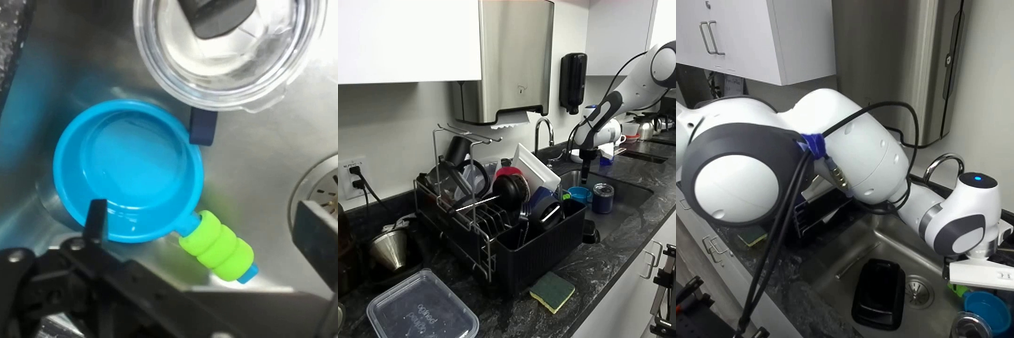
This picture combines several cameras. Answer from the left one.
teleop here, will the blue pan seen at (127, 169) fit between the pads at 6 centimetres open? Answer yes or no.
=> No
distance from camera to the sink seen at (251, 155), in cm? Just the number.
=> 29.9
Estimate the camera's range to the blue pan seen at (127, 169). (in cm) Just the number.
=> 31.3
